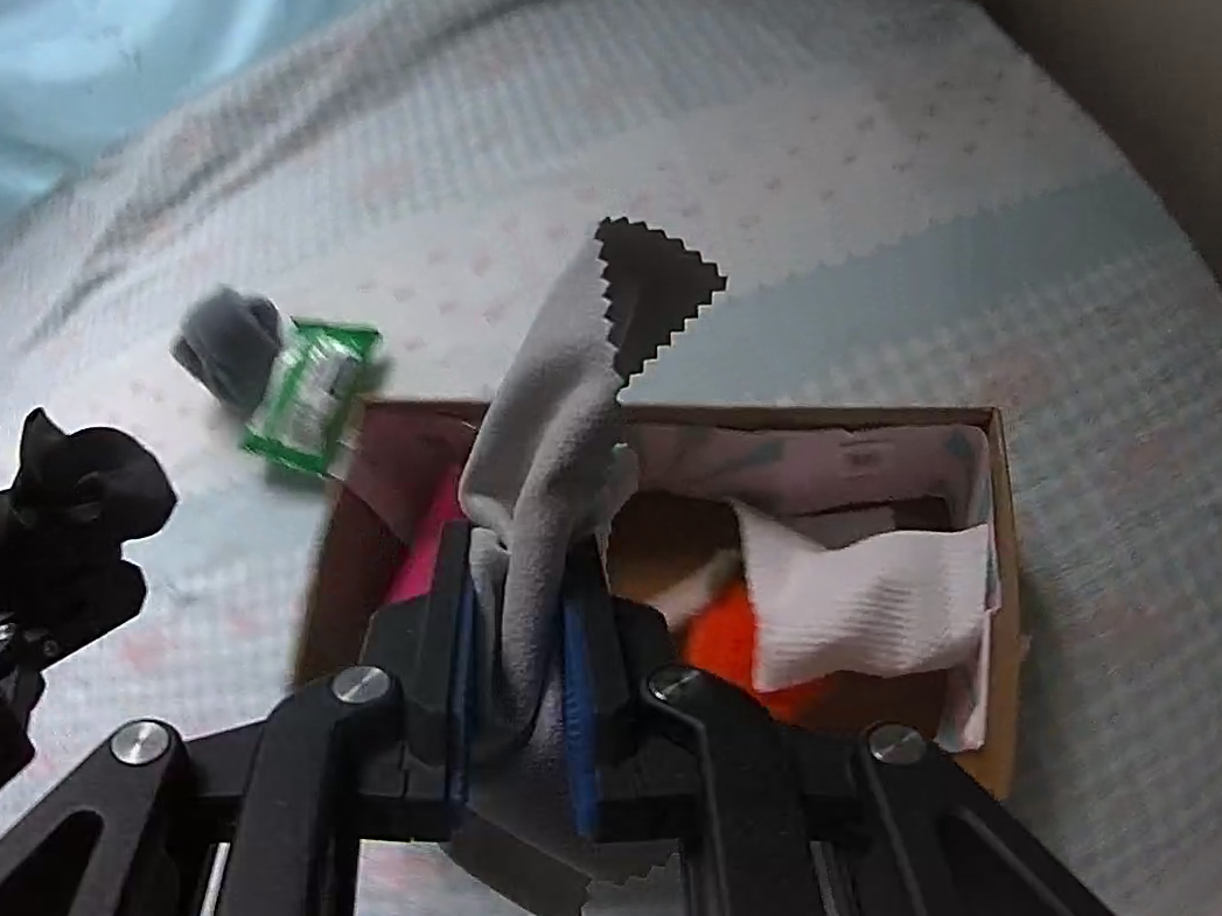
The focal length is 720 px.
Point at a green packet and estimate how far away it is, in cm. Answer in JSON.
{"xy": [323, 359], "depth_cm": 48.5}
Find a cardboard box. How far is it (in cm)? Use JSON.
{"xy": [933, 465], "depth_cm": 28.7}
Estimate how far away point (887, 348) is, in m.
0.377
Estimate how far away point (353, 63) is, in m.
0.653
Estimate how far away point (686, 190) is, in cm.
48.0
